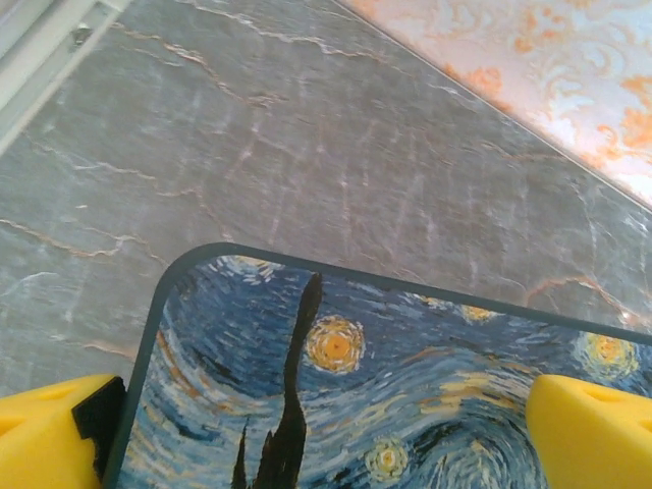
- range to point (603, 370): 9.7 cm
- measured distance point (468, 256) to point (75, 116): 17.3 cm
- how much farther point (170, 158) is than point (264, 454): 8.1 cm
- depth at point (414, 153): 18.0 cm
